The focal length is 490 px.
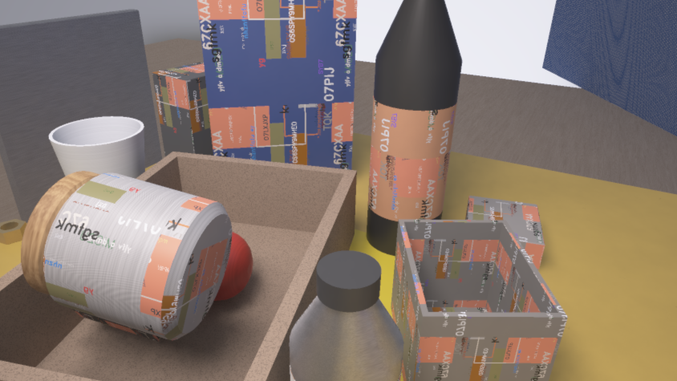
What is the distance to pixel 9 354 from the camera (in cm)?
32.2

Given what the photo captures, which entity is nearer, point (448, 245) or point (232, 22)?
point (448, 245)

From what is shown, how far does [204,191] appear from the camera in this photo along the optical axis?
0.522 metres

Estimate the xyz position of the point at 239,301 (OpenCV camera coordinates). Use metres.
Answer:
(-0.085, 0.094, 0.415)

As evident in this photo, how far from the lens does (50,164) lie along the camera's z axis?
67.81 inches

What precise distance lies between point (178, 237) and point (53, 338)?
0.177 m

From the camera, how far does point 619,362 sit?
366 millimetres

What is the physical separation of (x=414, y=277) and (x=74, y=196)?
20.9 centimetres

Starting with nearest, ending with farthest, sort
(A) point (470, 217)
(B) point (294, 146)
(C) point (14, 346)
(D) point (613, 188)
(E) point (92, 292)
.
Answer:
(E) point (92, 292) < (C) point (14, 346) < (A) point (470, 217) < (B) point (294, 146) < (D) point (613, 188)

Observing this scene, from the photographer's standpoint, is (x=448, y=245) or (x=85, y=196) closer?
(x=85, y=196)

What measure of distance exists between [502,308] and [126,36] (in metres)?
1.914

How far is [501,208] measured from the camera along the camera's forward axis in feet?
1.694

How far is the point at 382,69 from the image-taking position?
420mm

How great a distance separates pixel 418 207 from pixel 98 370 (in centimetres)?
29.3

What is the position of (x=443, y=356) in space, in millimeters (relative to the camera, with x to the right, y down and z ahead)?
(64, 100, 294)

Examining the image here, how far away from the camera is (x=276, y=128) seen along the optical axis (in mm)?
573

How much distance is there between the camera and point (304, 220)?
512 millimetres
